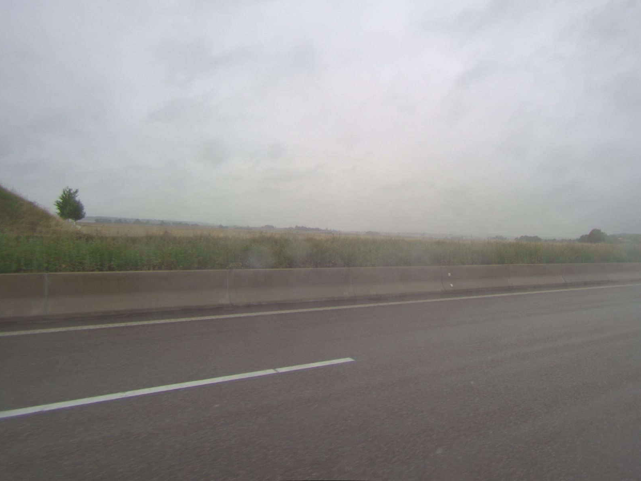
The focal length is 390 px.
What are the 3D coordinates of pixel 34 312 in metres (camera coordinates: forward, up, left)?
(7.41, -1.28, 5.29)

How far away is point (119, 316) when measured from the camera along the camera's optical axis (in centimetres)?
832

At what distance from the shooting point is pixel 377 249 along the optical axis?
1230 centimetres

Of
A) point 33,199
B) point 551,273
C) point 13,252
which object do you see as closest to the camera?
point 13,252

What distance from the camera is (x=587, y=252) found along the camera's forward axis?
1788cm

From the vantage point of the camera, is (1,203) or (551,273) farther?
(1,203)

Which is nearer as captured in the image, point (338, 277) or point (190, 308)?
point (190, 308)

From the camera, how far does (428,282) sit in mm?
12457

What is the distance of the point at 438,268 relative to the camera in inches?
504

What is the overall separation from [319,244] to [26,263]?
680 cm

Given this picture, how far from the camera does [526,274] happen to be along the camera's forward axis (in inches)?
594

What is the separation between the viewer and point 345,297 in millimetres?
10814

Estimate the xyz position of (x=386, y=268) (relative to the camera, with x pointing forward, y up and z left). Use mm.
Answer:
(11816, -805, -1990)

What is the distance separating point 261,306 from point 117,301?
3103mm

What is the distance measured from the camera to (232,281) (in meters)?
9.41

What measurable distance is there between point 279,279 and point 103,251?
3.97 m

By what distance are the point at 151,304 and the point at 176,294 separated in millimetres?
528

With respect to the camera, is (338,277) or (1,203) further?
(1,203)

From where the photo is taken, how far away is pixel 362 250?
39.9 feet

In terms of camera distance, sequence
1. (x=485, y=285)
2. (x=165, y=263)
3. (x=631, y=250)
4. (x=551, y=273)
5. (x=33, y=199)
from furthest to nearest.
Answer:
(x=33, y=199) → (x=631, y=250) → (x=551, y=273) → (x=485, y=285) → (x=165, y=263)

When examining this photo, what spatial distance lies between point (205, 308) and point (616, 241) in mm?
22061

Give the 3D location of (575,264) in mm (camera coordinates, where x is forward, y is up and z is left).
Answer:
(17144, -1021, -11224)

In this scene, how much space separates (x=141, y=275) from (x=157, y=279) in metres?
0.33
